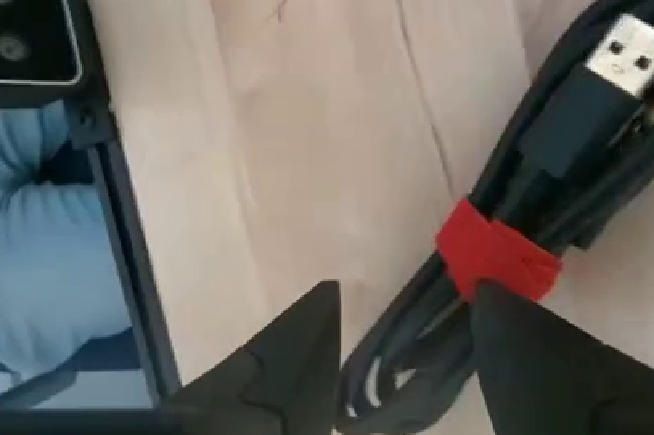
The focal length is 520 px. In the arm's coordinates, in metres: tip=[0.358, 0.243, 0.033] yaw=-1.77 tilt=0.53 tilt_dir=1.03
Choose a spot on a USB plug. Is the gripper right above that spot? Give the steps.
USB plug: pixel (637, 52)
Going straight down, the gripper lands at: (443, 276)
Gap right in the picture ≈ 0.037 m
Gap up in the picture ≈ 0.050 m
Picture right, in the arm's axes = (cos(yaw), sin(yaw)) = (cos(-1.77), sin(-1.77)) = (-0.198, -0.980)
Picture up, in the arm's axes = (-sin(yaw), cos(yaw)) = (0.980, -0.198)
Move = gap right × picture right + gap up × picture up = 0.037 × (-0.198, -0.980) + 0.050 × (0.980, -0.198) = (0.042, -0.046) m
Target = tip + move = (0.358, 0.243) + (0.042, -0.046) = (0.400, 0.197) m
Length of the move = √(0.042² + (-0.046)²) = 0.062 m
Lined up (within 0.02 m)? 0.062 ≥ 0.02, so no
